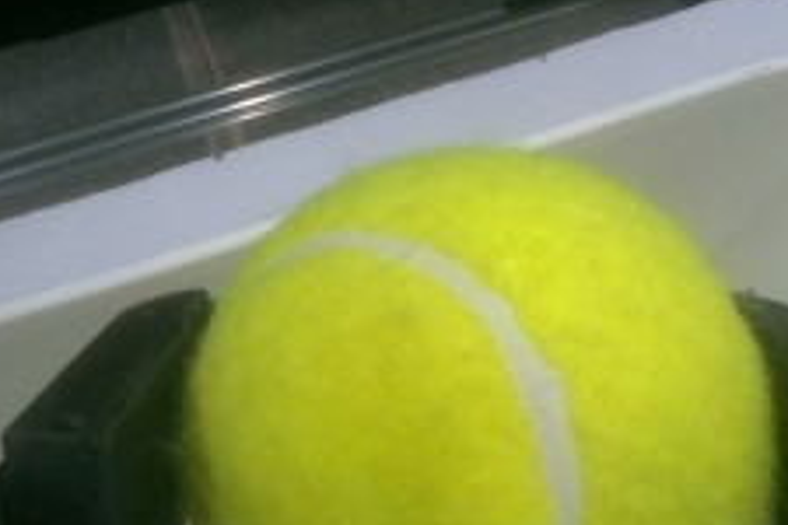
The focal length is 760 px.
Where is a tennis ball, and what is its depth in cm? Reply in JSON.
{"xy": [478, 453], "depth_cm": 6.9}
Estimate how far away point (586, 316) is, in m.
0.072
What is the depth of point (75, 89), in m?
1.197
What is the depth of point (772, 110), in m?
0.152
